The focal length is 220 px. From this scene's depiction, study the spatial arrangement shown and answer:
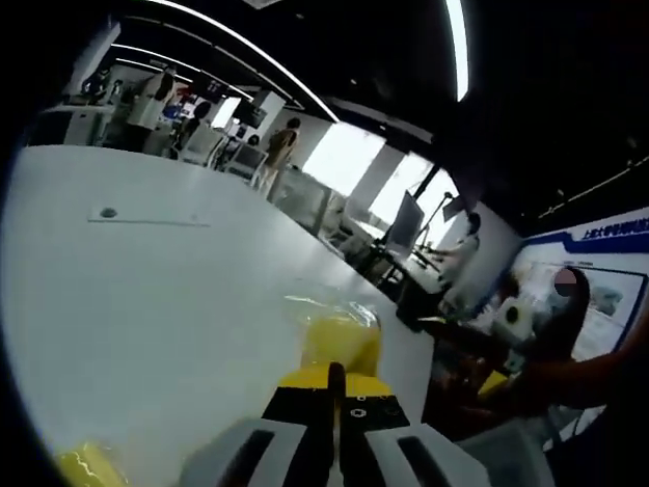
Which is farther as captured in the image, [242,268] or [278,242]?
[278,242]

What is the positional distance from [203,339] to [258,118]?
3617mm

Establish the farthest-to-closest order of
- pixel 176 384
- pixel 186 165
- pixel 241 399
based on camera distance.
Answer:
pixel 186 165, pixel 241 399, pixel 176 384

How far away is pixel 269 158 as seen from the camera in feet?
10.082

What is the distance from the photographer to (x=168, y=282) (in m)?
0.244

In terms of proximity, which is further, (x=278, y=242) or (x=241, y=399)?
(x=278, y=242)

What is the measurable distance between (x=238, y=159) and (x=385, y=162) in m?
3.098

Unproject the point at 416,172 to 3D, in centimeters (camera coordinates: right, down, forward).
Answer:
(185.3, -147.7, 405.1)

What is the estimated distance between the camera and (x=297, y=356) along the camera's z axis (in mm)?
269

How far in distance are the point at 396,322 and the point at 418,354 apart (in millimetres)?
119

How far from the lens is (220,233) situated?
17.89 inches

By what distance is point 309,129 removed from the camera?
534.6 cm

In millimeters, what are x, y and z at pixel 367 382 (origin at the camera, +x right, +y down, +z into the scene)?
(18, 62, 83)

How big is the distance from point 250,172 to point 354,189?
255.2cm

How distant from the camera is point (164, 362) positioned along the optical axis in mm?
149

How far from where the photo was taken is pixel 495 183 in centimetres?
268.0

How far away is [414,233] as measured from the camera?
0.977m
